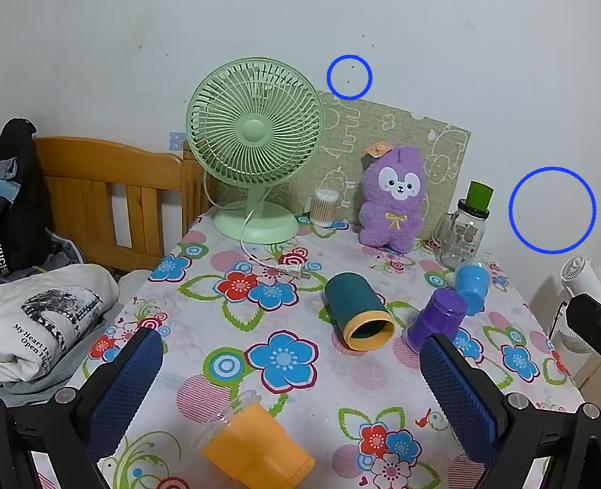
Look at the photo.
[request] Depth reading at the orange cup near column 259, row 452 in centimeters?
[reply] 18.5
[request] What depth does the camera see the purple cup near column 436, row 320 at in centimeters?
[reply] 35.6
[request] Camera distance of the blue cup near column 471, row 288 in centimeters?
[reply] 45.7
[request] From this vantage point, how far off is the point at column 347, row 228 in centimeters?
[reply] 69.4
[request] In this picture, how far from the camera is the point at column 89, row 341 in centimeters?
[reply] 44.6
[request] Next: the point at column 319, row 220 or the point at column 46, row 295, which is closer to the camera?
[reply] point at column 46, row 295
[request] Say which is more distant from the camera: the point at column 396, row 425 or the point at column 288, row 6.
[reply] point at column 288, row 6
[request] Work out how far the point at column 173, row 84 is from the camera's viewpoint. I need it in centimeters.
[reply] 59.4
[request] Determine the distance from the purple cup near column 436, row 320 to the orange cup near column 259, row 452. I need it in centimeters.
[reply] 26.8
